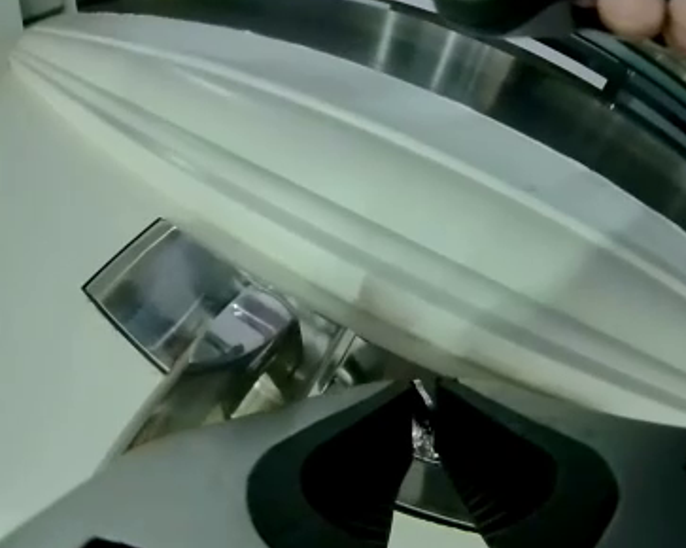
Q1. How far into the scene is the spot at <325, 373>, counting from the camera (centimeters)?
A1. 13.0

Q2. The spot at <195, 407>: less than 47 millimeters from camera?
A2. No

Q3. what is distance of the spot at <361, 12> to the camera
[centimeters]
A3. 28.4

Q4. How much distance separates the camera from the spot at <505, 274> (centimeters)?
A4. 14.0

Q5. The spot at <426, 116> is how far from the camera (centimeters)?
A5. 26.7

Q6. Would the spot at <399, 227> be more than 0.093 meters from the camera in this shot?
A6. Yes

